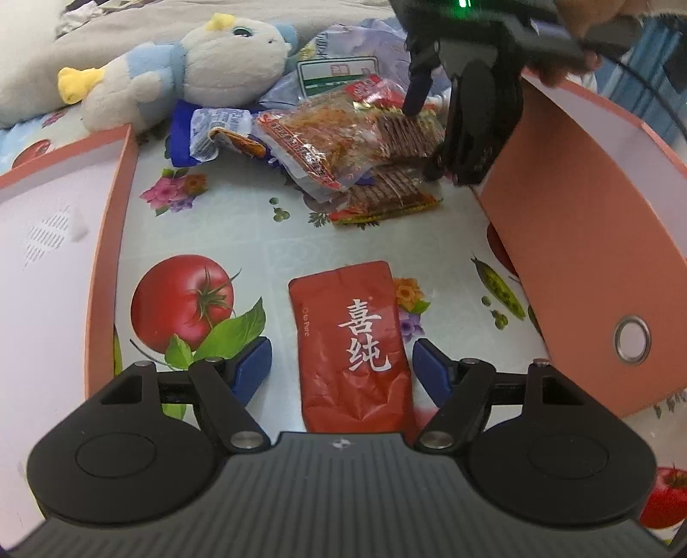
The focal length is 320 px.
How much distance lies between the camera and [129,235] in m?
0.197

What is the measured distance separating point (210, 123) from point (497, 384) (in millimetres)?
255

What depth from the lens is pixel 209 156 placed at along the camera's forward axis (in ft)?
0.719

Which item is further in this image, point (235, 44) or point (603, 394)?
point (235, 44)

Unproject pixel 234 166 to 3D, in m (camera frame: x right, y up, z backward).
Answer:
(-0.092, 0.086, -0.251)

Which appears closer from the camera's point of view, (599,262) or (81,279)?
(599,262)

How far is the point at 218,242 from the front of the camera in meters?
0.205

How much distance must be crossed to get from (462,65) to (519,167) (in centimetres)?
10.5

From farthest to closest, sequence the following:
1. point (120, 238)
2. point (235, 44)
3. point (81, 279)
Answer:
point (235, 44), point (120, 238), point (81, 279)

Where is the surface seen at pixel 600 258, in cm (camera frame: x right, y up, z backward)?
(14.3, 0.6, -13.6)

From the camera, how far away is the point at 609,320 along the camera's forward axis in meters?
0.128

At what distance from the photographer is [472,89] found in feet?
0.433

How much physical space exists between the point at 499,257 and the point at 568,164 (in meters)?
0.094

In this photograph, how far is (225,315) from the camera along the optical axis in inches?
6.85

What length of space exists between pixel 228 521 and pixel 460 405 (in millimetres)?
60

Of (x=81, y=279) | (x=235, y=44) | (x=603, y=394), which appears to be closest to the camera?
(x=603, y=394)

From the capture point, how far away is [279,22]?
1.022 feet

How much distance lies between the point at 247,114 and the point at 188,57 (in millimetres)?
90

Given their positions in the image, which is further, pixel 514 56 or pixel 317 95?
pixel 317 95

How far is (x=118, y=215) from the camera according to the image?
191 mm

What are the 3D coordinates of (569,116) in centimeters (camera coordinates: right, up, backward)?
(13.7, 9.3, -14.2)

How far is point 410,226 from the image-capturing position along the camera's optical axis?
23.4 centimetres

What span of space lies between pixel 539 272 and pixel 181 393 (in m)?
0.217
